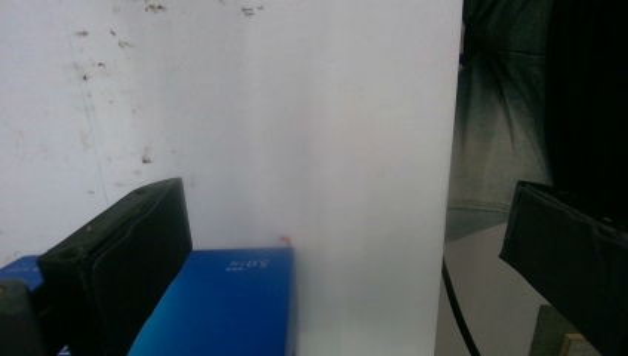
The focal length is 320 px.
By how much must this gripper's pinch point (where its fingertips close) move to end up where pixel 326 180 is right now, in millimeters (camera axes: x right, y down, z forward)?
(1, -6, 162)

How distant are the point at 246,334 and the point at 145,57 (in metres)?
0.21

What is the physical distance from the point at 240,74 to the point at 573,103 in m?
0.34

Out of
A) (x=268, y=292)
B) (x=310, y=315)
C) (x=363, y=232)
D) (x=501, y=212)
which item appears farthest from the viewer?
(x=501, y=212)

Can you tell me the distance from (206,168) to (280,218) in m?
0.08

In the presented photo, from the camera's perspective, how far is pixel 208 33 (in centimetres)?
24.2

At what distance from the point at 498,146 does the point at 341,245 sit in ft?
0.78

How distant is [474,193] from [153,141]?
0.35 meters

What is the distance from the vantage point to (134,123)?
0.847ft

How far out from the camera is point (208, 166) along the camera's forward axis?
0.27 meters

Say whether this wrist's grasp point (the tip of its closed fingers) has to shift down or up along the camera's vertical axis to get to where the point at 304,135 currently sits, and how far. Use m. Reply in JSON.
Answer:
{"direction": "up", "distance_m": 0.042}

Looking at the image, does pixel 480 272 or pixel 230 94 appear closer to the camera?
pixel 230 94

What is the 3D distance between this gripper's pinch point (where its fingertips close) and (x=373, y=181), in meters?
0.17

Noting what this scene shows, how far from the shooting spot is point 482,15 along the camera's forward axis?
1.318 ft

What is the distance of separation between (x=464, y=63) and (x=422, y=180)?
0.26 m

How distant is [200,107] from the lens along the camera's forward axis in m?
0.26

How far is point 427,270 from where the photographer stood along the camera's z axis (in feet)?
0.99

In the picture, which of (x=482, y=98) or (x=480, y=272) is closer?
(x=482, y=98)

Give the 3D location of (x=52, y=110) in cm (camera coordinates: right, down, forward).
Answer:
(-20.8, -5.4, 25.4)

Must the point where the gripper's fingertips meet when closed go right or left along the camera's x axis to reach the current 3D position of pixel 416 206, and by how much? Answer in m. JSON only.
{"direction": "right", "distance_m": 0.081}

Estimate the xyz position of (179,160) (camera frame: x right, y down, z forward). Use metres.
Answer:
(-0.112, -0.014, 0.267)

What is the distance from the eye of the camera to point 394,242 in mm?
293

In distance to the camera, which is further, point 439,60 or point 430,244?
point 430,244

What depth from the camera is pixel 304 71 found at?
0.827 feet

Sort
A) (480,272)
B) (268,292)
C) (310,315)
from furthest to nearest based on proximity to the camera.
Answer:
1. (480,272)
2. (310,315)
3. (268,292)

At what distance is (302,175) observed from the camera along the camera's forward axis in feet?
0.90

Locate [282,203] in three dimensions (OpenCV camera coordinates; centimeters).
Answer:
(-2.8, 2.2, 28.0)
